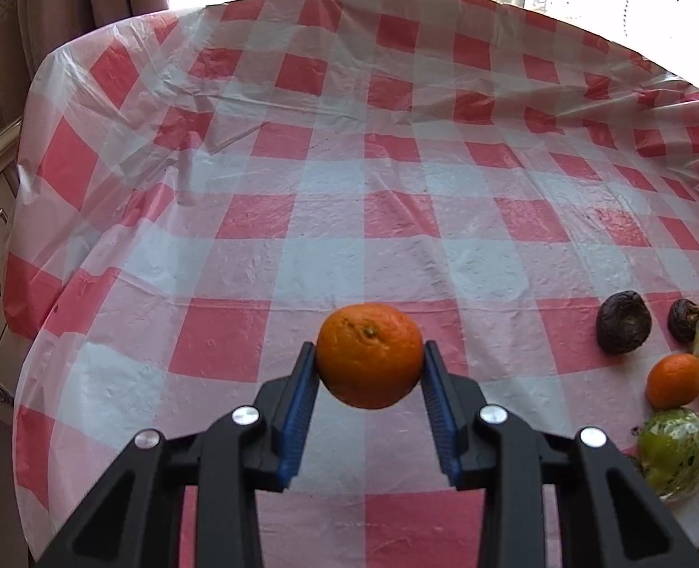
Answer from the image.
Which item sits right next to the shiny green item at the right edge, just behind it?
a small orange fruit
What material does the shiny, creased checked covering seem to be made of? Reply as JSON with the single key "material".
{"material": "plastic"}
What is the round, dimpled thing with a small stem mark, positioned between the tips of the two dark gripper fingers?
an orange or mandarin
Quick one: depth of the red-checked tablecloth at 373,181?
11.1 in
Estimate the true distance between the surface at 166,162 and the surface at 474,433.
13.3 in
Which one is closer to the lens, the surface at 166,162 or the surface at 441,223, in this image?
The surface at 441,223
